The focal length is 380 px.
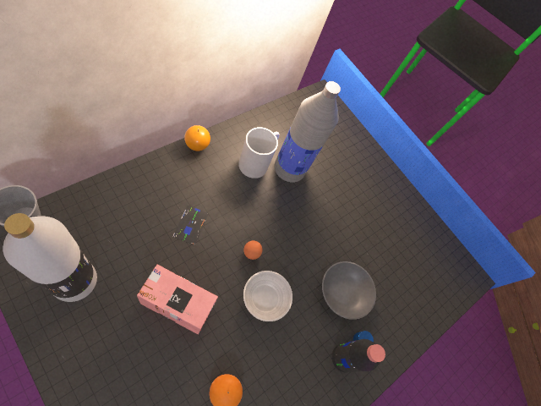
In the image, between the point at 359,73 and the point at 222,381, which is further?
the point at 359,73

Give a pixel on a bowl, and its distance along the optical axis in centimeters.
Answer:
[348, 290], 88.9 centimeters

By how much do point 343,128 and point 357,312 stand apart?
530mm

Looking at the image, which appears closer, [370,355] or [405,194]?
[370,355]

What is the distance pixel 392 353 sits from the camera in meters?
0.853

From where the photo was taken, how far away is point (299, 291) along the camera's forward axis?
2.840 ft

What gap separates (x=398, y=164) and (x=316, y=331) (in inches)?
21.22

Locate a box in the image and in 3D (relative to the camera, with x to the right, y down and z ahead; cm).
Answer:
(177, 299), at (-17.8, 18.3, 71.4)

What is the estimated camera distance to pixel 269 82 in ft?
3.900

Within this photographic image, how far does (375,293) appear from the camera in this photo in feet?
2.854

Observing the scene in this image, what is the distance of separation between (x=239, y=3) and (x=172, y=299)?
2.125 ft

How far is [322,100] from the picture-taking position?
29.44 inches

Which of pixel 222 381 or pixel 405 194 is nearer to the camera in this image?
pixel 222 381

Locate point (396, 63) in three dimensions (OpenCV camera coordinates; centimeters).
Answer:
(79.7, -87.7, 236.5)

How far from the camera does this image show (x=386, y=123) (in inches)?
41.39

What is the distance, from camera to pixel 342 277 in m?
0.900

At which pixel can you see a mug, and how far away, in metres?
(259, 144), 0.956 metres

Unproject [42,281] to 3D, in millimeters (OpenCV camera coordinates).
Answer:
(-362, 124, 596)

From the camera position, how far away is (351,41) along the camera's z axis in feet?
7.730

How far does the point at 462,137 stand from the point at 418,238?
1.503 metres
